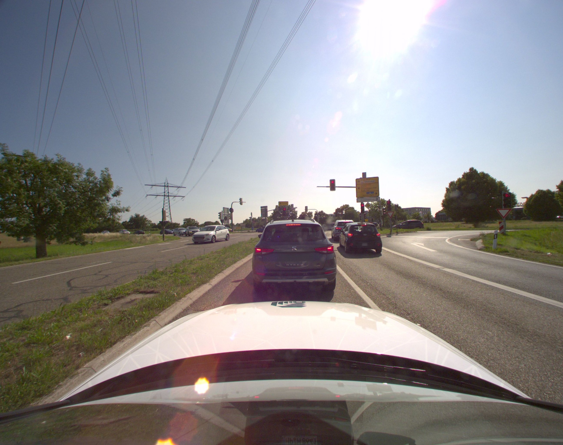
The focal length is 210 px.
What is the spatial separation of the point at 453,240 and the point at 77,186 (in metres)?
23.6

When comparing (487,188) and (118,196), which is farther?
(487,188)

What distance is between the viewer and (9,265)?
831 cm

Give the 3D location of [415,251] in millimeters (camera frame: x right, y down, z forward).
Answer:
(6271, 1451, 10171)

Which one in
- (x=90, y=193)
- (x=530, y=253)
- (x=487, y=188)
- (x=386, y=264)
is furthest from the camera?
(x=487, y=188)

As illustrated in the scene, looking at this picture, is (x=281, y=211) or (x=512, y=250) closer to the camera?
(x=512, y=250)

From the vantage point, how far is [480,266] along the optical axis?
22.7 ft

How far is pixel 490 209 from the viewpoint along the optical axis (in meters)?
34.8

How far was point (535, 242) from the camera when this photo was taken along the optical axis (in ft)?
42.2

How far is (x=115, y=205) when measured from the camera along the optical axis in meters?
14.5

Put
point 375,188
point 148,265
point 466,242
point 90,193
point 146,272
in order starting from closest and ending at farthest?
point 146,272 < point 148,265 < point 466,242 < point 90,193 < point 375,188

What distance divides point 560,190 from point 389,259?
155 ft

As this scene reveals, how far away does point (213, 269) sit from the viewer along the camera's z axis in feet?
20.4

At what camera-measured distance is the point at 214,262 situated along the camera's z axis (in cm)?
734

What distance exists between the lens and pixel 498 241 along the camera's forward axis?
39.1 feet

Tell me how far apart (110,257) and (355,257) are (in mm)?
11267

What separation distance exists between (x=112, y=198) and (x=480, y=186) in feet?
159

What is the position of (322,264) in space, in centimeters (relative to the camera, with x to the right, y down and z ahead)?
(71, 83, 407)

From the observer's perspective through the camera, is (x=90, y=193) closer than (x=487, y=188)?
Yes

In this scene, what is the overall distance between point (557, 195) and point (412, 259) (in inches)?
1863

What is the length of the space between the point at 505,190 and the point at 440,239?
32918 millimetres

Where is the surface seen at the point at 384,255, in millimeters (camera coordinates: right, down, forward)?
(4347, 1491, 9225)

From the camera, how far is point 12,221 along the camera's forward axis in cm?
954
